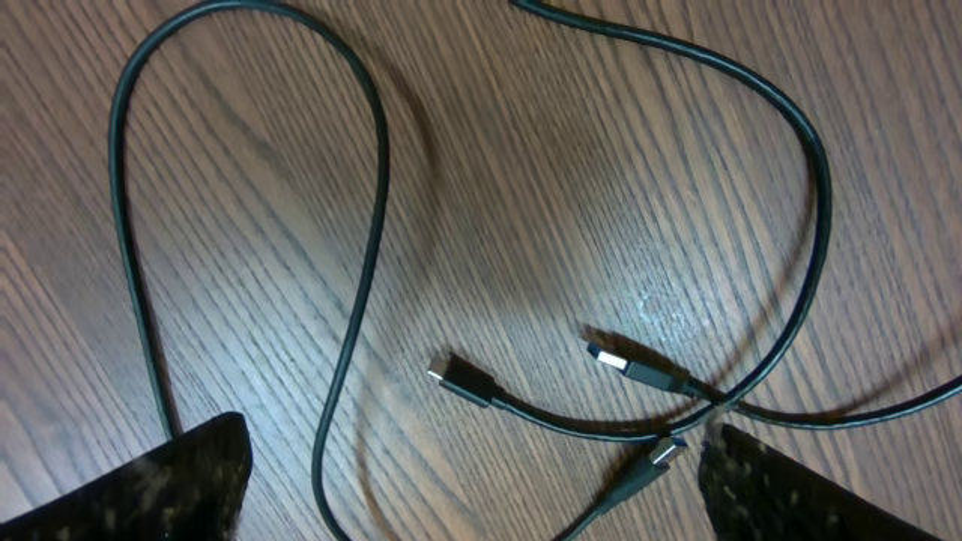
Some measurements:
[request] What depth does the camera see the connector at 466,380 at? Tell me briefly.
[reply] About 201 mm.
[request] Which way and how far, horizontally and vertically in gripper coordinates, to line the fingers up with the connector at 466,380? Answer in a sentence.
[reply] You'd move 6 mm to the left and 57 mm down.
